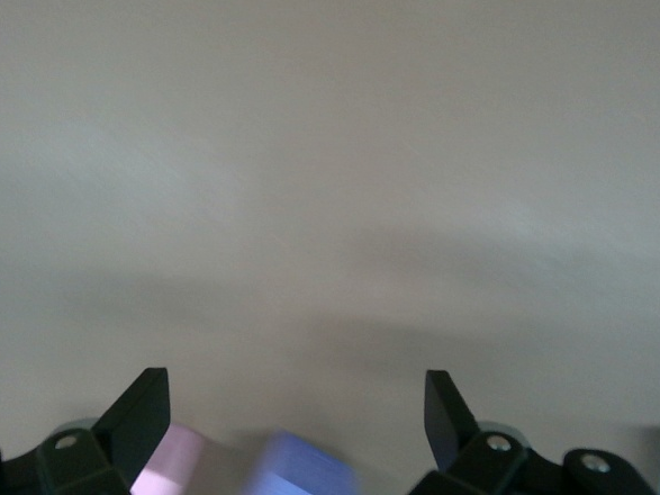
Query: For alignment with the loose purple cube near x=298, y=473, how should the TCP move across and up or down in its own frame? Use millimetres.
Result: 7 to the left, then 107 down
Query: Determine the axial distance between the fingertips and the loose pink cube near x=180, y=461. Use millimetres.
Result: 114
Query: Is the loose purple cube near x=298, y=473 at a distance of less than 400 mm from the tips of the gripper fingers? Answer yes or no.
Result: Yes.
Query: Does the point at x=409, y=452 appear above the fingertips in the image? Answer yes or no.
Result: No.
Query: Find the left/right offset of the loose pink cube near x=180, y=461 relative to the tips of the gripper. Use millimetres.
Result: 85 to the left
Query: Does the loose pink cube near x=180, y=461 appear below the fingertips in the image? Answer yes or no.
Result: Yes.
